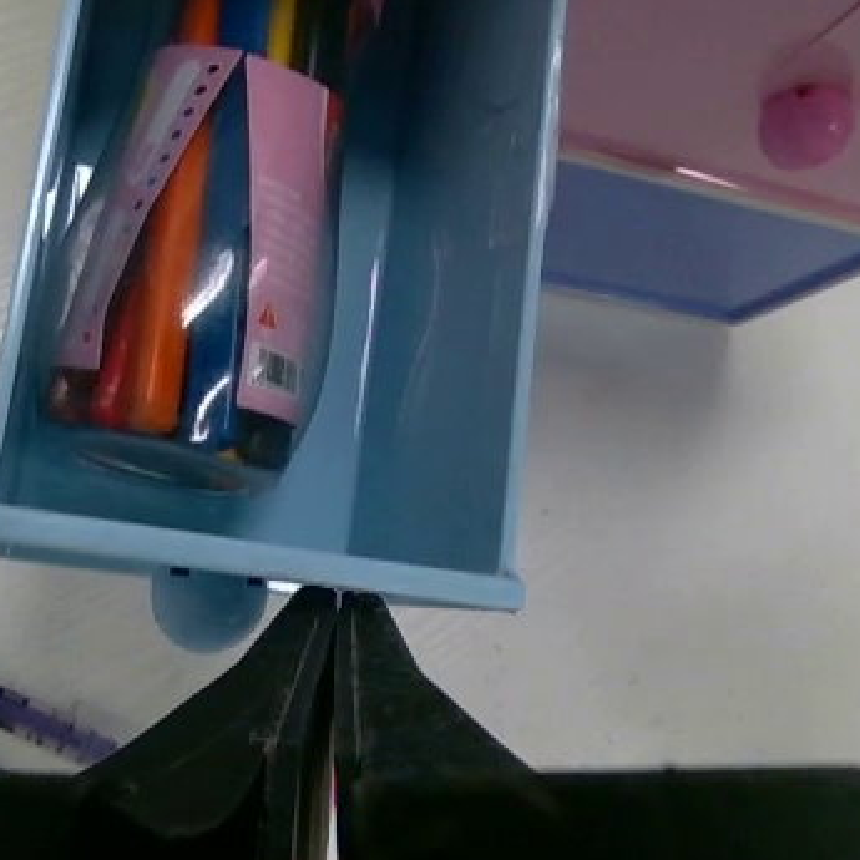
### For a two-finger grasp, how wide is the pink knob? (in cm) Round it.
2 cm

### Tell me the distance from the camera to the pink knob. (in cm) Round it.
20 cm

### For the log: distance between the pink knob at pixel (808, 120) and the pink drawer at pixel (699, 16)? (in cm) Round it.
4 cm

